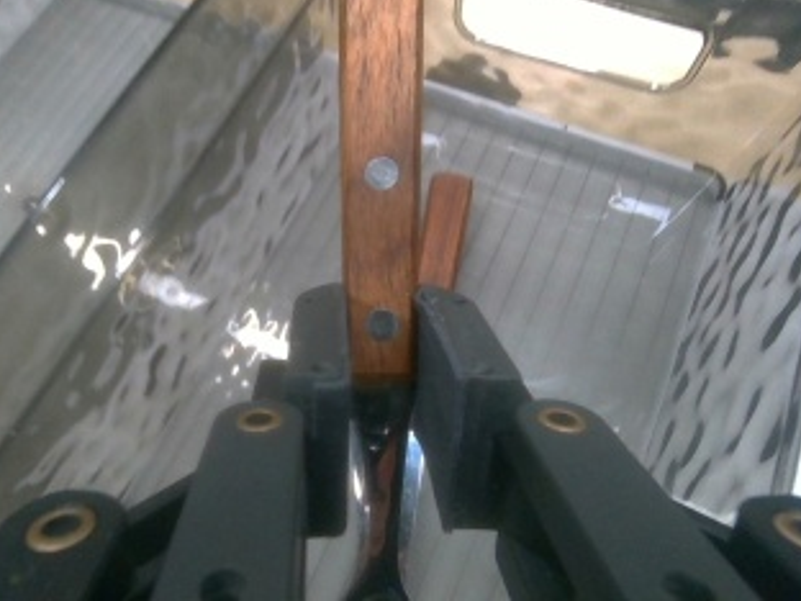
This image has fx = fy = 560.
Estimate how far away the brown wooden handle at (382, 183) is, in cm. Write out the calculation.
Actual span ≈ 1.1 cm
Edges: (342, 183), (417, 183)
Apparent span = 417 − 342 = 75 px
Depth = focal length × actual span / apparent span = 560 × 1.1 / 75 = 8.2 cm
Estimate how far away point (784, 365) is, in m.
0.126
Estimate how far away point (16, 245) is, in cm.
14.7
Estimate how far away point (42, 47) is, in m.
0.282
